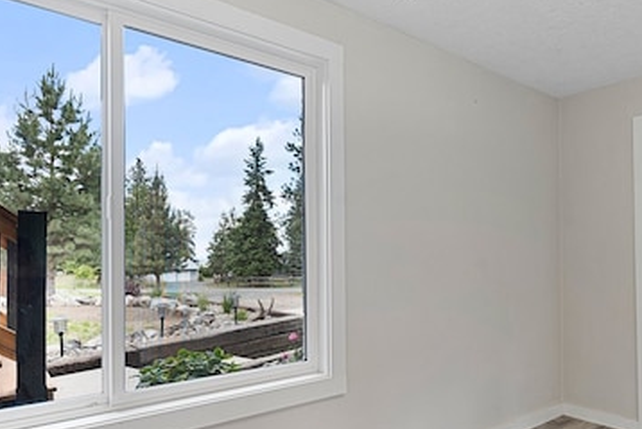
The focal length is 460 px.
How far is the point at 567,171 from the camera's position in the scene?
11.8ft

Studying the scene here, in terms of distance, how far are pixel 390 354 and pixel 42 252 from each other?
167 cm

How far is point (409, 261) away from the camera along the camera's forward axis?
2.56 meters

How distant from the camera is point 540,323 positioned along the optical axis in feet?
11.0

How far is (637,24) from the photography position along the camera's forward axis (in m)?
2.54

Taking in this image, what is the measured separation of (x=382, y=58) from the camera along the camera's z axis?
2.56 metres

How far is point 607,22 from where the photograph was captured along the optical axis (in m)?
2.52

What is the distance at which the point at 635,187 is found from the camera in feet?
10.4

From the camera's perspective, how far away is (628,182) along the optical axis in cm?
322

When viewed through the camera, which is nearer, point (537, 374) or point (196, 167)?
point (196, 167)

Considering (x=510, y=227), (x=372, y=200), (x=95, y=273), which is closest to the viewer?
(x=95, y=273)

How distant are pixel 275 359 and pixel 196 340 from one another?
397mm

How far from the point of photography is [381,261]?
2431 millimetres

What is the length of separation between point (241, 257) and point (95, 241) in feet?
2.02

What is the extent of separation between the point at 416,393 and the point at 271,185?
1.42m

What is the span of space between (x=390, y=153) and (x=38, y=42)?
1.60m

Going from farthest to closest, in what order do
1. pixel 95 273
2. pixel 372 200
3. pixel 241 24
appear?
pixel 372 200
pixel 241 24
pixel 95 273

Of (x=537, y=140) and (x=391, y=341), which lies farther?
(x=537, y=140)

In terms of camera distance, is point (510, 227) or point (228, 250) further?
point (510, 227)

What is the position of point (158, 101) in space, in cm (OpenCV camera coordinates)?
(-65, -44, 195)

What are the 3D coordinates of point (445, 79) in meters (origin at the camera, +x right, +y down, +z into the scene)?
(0.76, -0.79, 2.87)

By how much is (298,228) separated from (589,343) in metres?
2.56

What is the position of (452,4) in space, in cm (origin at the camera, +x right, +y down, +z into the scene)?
(66, -102, 238)
